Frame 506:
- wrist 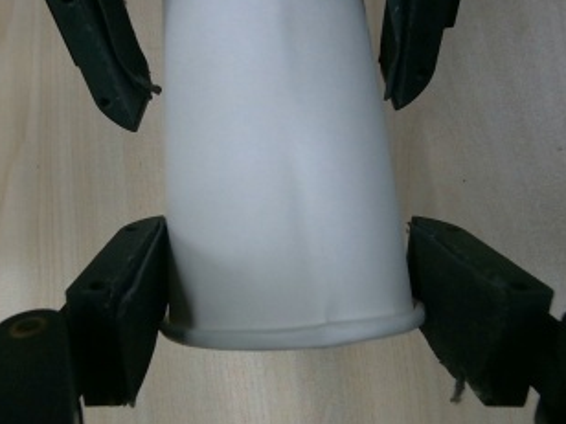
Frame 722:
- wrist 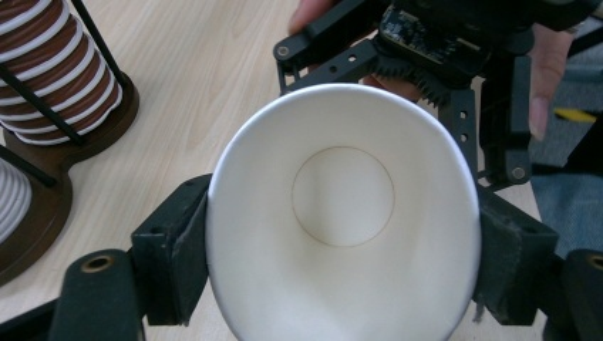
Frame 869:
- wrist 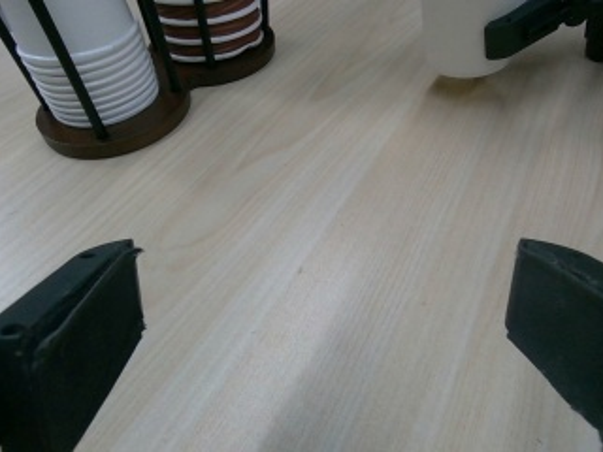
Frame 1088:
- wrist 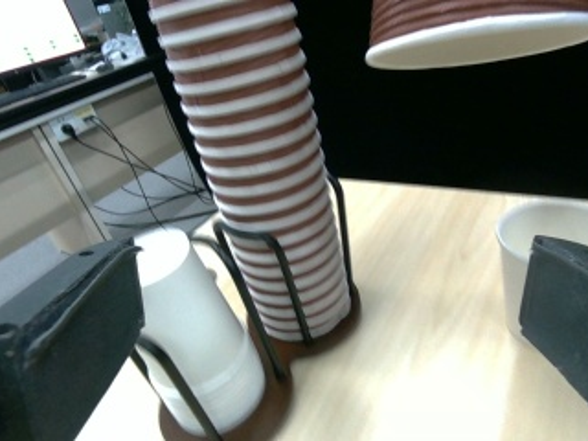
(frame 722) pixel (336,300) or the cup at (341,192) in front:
pixel (336,300)
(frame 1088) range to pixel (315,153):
274mm
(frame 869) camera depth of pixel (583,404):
74mm
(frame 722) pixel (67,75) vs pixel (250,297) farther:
pixel (67,75)
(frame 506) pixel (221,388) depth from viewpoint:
159mm
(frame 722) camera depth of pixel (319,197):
118mm
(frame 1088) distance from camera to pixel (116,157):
1548mm
